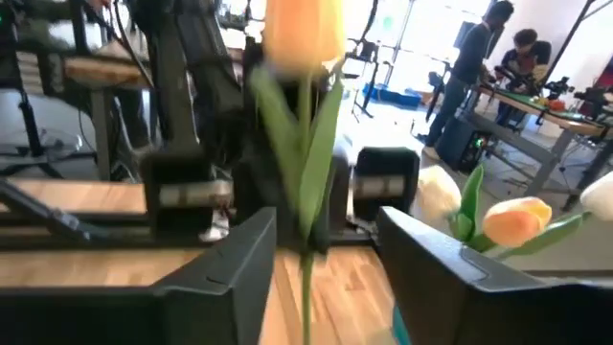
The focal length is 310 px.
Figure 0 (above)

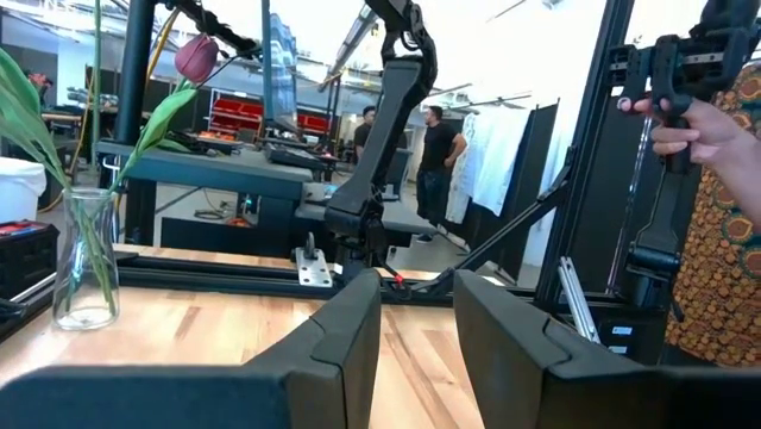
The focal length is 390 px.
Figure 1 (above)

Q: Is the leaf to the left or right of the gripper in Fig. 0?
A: right
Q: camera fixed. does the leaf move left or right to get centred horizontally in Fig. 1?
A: right
